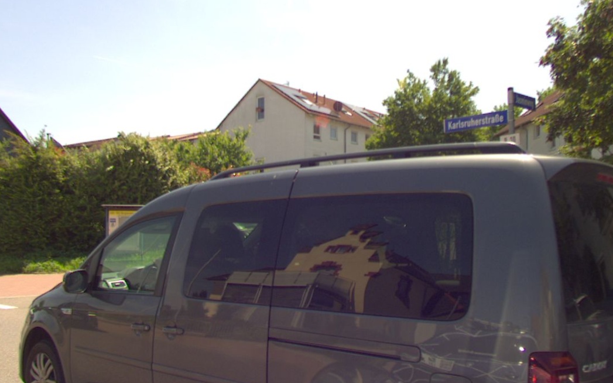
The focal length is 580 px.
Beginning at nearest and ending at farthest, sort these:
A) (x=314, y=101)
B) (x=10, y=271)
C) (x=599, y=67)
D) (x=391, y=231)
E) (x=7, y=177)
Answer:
(x=391, y=231) → (x=599, y=67) → (x=10, y=271) → (x=7, y=177) → (x=314, y=101)

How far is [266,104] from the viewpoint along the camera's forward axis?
51.7m

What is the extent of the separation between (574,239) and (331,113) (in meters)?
52.6

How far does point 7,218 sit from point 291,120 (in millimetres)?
33829

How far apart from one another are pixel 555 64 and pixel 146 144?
15160 millimetres

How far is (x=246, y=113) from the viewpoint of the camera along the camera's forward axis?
53397 mm

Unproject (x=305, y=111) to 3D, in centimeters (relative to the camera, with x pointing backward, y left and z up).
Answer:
(-4915, 9, 646)

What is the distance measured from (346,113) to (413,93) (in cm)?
1519

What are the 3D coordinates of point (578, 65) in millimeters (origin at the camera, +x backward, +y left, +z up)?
(-6462, -2962, 1326)

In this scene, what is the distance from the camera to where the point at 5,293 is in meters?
13.2

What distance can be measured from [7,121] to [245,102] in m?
22.2

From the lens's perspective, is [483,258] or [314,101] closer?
[483,258]

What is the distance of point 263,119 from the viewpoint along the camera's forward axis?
5183cm

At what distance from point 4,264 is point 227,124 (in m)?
39.0

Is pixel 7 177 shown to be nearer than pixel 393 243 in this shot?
No

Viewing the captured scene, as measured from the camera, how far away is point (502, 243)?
214 centimetres

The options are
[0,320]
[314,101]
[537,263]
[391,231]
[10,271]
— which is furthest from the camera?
[314,101]

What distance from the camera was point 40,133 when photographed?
18.0m

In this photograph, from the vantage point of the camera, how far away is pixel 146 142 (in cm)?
1931

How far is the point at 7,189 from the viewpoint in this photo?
59.1 feet

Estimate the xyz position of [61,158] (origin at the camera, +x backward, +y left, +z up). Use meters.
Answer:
(-18.27, 7.70, 0.98)

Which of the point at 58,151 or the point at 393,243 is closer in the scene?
the point at 393,243

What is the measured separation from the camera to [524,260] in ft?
7.06
